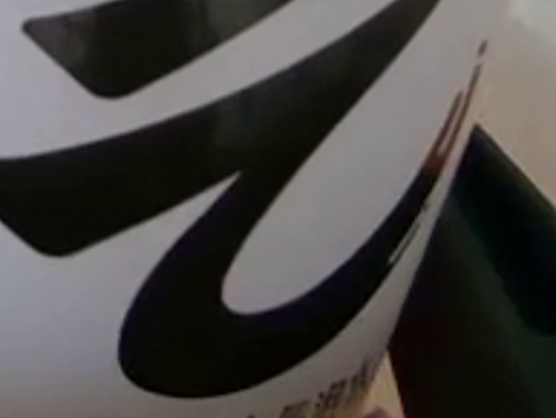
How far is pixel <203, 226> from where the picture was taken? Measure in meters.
Approx. 0.073 m
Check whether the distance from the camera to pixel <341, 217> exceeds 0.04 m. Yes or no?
Yes
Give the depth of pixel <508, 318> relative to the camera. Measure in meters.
Approx. 0.090 m
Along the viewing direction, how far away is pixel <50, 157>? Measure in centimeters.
Approx. 6.6 cm
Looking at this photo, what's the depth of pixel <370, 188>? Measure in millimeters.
Approx. 79 mm
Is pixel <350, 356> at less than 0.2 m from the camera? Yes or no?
Yes
